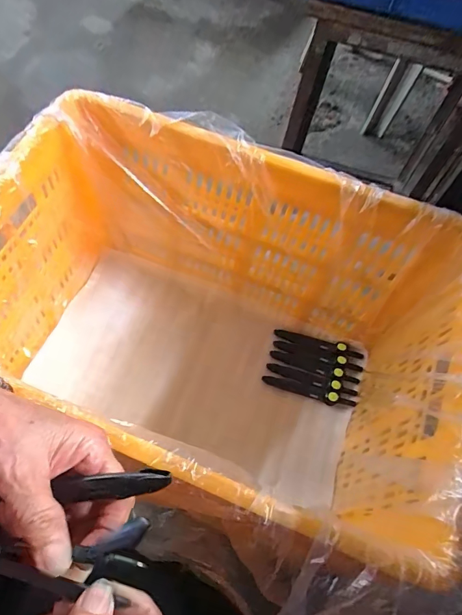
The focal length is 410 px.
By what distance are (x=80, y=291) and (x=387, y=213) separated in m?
0.44

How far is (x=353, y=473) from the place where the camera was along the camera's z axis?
0.49 meters

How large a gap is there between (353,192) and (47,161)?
0.32 metres

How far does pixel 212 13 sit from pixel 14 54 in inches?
30.43

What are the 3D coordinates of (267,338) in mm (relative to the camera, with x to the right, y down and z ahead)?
(51, 51, 635)

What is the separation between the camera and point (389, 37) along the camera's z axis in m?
0.76

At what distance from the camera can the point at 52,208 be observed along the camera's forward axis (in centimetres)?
48.6

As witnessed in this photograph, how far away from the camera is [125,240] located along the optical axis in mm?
605

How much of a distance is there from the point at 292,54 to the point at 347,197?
1.27 metres

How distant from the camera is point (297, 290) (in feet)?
1.98

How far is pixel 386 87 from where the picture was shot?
4.066ft

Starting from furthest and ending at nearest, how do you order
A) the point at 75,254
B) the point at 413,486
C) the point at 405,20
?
the point at 405,20 → the point at 75,254 → the point at 413,486

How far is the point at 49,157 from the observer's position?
1.484 feet

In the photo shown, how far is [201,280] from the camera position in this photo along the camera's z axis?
647 millimetres

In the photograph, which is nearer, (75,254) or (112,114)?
(112,114)

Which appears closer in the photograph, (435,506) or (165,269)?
(435,506)

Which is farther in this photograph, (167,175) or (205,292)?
(205,292)

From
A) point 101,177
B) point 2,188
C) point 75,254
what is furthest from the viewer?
point 75,254

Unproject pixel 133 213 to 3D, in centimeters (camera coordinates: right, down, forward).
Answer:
(-13.2, -11.9, 55.3)

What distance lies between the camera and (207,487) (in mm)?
272

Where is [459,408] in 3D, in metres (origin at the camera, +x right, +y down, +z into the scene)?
(0.182, 0.086, 0.352)

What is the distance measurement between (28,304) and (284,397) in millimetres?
372

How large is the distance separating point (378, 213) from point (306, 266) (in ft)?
0.38
